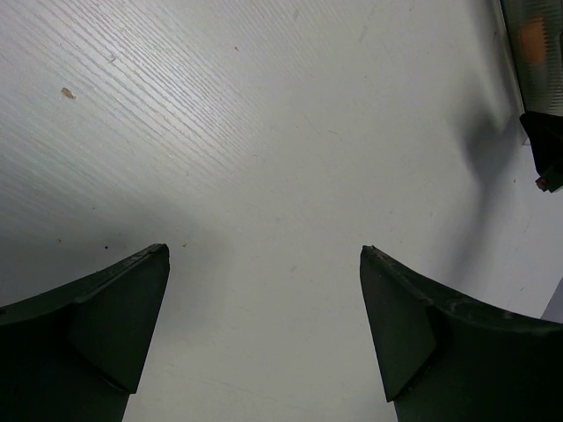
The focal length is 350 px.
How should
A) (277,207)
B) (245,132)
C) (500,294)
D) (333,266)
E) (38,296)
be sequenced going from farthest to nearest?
1. (500,294)
2. (333,266)
3. (277,207)
4. (245,132)
5. (38,296)

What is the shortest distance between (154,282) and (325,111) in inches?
7.49

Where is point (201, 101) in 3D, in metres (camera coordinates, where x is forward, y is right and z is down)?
(0.213, -0.046, -0.070)

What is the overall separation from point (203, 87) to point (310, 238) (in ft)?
0.482

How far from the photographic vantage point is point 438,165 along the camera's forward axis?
36.5 centimetres

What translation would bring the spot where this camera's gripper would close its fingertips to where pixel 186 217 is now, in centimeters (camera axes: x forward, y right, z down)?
(7.7, -5.3, -1.5)

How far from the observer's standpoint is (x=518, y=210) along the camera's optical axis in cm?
50.3

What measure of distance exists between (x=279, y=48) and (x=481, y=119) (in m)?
0.279

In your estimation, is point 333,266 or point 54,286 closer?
point 54,286

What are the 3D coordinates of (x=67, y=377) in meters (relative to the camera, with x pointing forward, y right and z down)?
(0.079, -0.048, 0.038)

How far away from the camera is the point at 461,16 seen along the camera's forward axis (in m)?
0.325

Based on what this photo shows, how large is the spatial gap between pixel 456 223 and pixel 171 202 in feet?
1.136

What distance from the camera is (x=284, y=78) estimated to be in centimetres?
24.0

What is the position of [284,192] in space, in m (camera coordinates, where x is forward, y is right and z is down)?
(0.265, 0.007, -0.017)

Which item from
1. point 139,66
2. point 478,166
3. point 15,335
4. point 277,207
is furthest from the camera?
point 478,166

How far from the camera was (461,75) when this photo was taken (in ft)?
1.143

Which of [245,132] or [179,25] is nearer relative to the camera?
[179,25]

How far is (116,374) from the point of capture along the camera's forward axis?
0.338 ft

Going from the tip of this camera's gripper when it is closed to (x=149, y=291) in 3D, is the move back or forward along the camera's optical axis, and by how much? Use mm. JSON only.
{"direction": "back", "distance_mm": 21}

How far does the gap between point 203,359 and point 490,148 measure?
1.309 feet

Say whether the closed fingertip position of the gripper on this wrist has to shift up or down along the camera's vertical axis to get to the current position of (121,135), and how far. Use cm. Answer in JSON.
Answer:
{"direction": "up", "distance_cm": 6.1}

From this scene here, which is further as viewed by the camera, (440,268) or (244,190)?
(440,268)

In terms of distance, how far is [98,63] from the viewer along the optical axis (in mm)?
179

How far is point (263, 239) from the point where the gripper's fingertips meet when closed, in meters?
0.116

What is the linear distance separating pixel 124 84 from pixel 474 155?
1.244 ft

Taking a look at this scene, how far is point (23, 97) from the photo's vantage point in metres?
0.166

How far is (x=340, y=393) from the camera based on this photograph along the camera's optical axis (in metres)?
0.372
